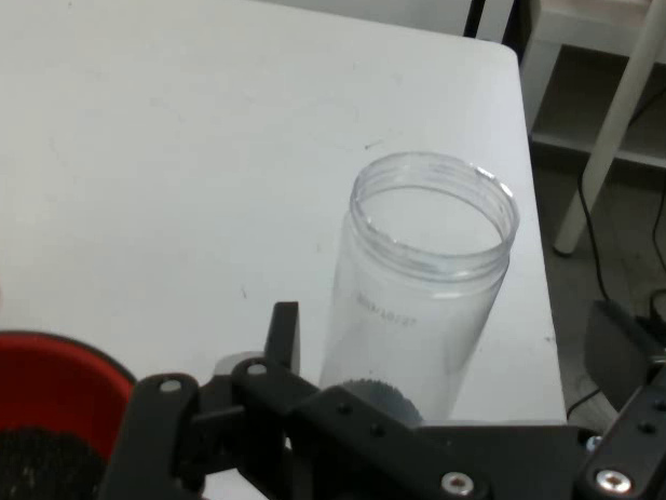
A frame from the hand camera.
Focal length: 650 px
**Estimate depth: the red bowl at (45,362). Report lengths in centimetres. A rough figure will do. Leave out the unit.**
32

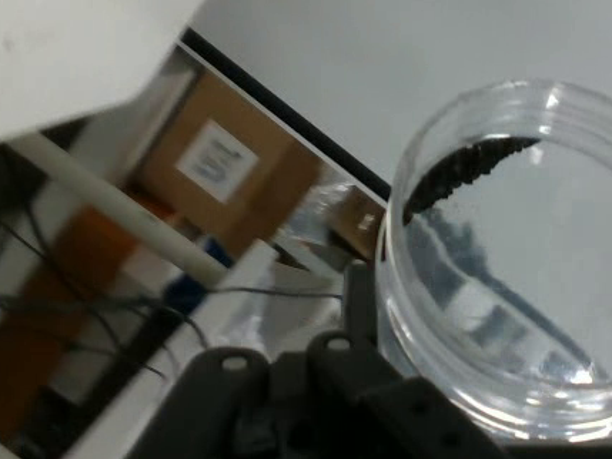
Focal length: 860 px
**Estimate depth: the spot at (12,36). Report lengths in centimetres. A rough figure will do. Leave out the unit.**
53

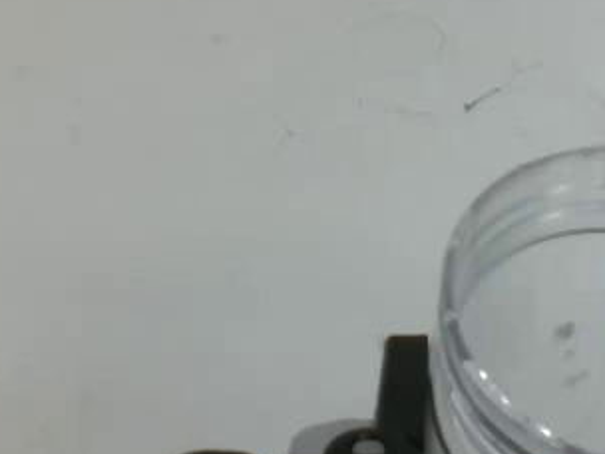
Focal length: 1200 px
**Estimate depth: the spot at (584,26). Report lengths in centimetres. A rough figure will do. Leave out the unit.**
55

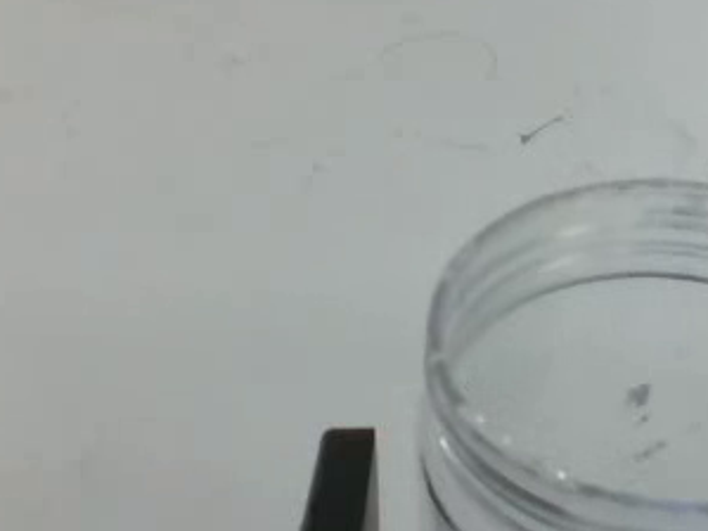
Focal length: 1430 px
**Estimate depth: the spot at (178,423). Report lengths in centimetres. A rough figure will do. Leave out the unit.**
42

